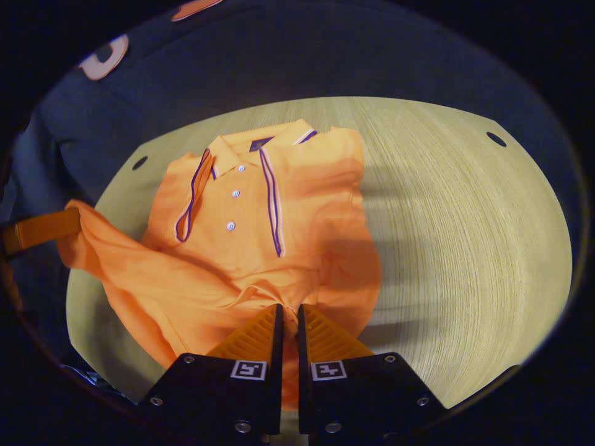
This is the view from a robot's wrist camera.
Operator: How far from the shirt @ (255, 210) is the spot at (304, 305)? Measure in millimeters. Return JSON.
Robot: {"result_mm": 112}
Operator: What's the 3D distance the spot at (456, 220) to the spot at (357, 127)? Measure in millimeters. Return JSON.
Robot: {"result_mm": 210}
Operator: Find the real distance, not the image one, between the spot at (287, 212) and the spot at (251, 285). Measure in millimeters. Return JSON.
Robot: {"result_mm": 80}
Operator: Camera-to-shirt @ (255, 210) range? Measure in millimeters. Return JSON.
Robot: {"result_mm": 193}
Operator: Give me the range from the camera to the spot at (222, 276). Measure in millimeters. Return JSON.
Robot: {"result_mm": 159}
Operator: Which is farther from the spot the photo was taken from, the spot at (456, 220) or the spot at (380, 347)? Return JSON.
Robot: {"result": "spot at (456, 220)"}
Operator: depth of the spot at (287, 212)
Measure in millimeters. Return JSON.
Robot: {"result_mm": 182}
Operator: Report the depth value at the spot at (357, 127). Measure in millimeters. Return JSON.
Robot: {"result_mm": 269}
